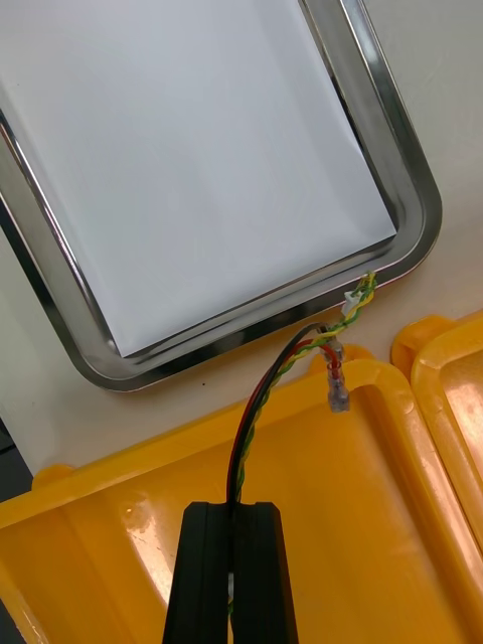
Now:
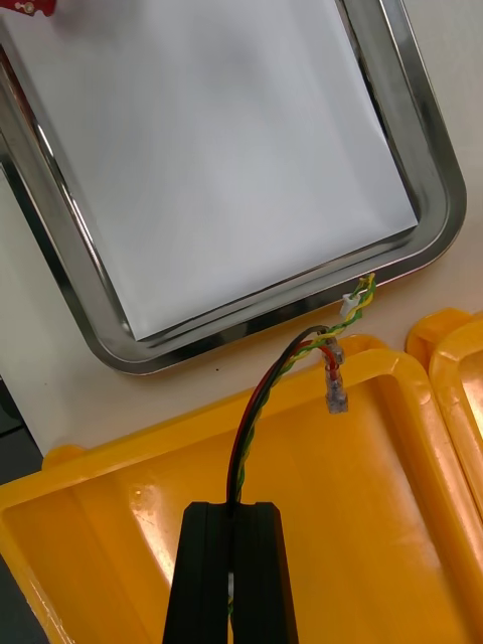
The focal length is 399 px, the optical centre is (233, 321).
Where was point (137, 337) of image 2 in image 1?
[123, 354]
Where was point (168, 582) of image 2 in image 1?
[163, 599]
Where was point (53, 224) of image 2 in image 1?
[36, 245]
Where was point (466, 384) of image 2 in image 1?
[450, 392]
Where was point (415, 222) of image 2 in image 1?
[393, 232]
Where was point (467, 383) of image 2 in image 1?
[452, 391]
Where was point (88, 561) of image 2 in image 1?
[80, 583]
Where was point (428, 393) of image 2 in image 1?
[411, 403]
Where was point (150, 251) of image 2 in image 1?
[133, 268]
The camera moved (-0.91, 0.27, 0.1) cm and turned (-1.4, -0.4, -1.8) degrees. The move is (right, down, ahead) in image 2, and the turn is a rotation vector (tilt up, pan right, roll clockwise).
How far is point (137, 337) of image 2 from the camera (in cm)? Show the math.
Match in image 1: (123, 354)
Lens distortion: small
Corrected for the turn = (123, 354) rotated by (1.4, 0.4, 1.8) degrees = (125, 341)
Disparity in x = 125 − 137 = -12 px
Pixels from centre = 125 − 233 = -108 px
Depth = (focal length × move right − pixels from centre × move ahead) / disparity = (399 × (-0.91) − (-108) × 0.1) / (-12) = (-363.09 − (-10.8)) / (-12) = -352.29 / (-12) = 29.4 cm
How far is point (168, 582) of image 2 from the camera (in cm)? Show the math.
Match in image 1: (163, 599)
Lens distortion: small
Corrected for the turn = (163, 599) rotated by (1.4, 0.4, 1.8) degrees = (159, 582)
Disparity in x = 159 − 168 = -9 px, too small to triangulate
Depth ≈ 34.0 cm
